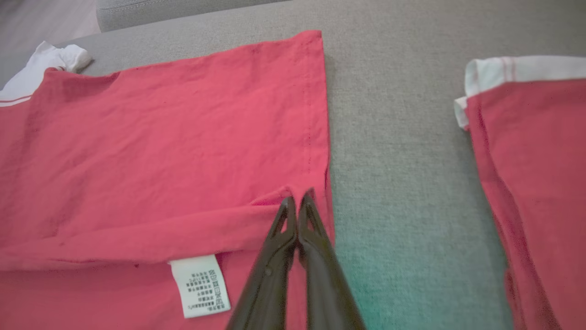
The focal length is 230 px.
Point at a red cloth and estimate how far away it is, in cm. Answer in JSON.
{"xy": [157, 154], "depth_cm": 16.6}
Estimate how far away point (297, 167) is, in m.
0.145
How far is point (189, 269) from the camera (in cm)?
12.5
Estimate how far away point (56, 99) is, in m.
0.203
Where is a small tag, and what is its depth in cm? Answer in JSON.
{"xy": [196, 272], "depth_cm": 12.4}
